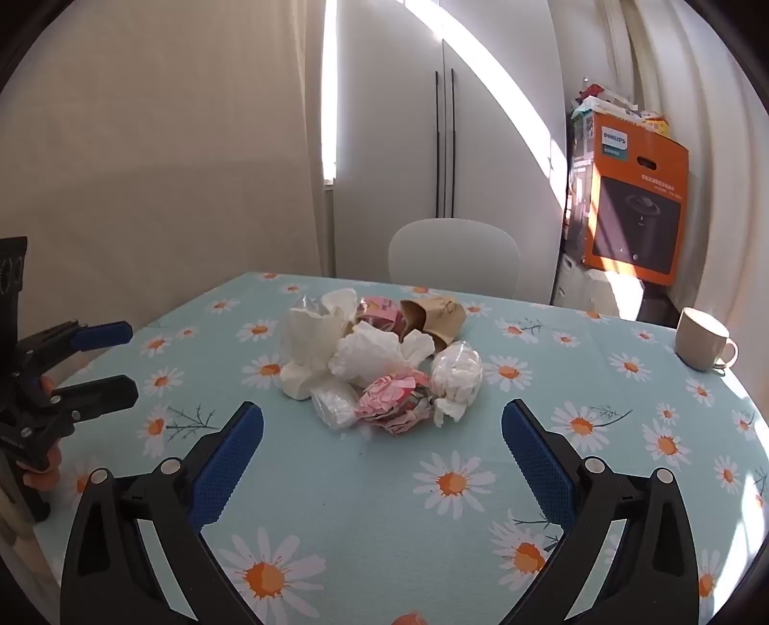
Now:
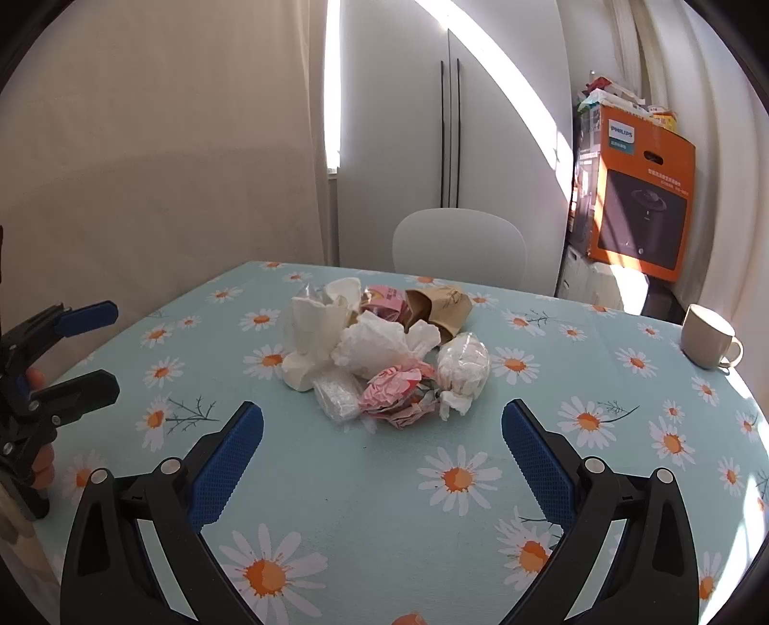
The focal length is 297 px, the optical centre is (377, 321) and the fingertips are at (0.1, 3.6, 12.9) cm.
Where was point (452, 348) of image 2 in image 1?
[446, 356]
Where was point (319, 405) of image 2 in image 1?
[317, 413]
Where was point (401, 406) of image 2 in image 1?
[396, 413]
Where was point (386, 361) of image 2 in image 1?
[381, 369]
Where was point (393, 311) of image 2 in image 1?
[389, 321]
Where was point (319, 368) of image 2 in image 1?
[316, 377]
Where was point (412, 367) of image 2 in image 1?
[406, 375]
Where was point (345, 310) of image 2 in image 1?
[341, 321]
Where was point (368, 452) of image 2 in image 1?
[364, 457]
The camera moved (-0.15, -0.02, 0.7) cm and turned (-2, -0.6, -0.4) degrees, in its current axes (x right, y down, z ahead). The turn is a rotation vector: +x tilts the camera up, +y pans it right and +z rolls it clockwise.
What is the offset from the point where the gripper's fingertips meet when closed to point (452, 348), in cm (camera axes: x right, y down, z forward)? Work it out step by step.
In image 1: (446, 356)
Lens distortion: small
Without the rotation = (446, 356) rotated by (2, 0.6, 0.4) degrees = (449, 346)
Parallax in x = 449 - 452 = -3 px, too small to triangulate
Estimated depth ≈ 23.5 cm
Right of the camera ≈ 6.1 cm
Down from the camera ≈ 2.2 cm
Offset = (right, down, depth) - fingertips = (6.1, 2.2, 23.5) - (0.1, 3.6, 12.9) = (6.0, -1.4, 10.6) cm
If I closed now, would that point be between the fingertips? no
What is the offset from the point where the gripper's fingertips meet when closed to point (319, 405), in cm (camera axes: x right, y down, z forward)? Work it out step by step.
In image 1: (317, 413)
Lens distortion: small
Without the rotation = (317, 413) rotated by (2, 0.6, 0.4) degrees = (320, 401)
Parallax in y = 401 - 405 = -4 px, too small to triangulate
Estimated depth ≈ 23.2 cm
Right of the camera ≈ -4.7 cm
Down from the camera ≈ 6.8 cm
Offset = (right, down, depth) - fingertips = (-4.7, 6.8, 23.2) - (0.1, 3.6, 12.9) = (-4.8, 3.2, 10.3) cm
If I closed now, would that point be between the fingertips? no
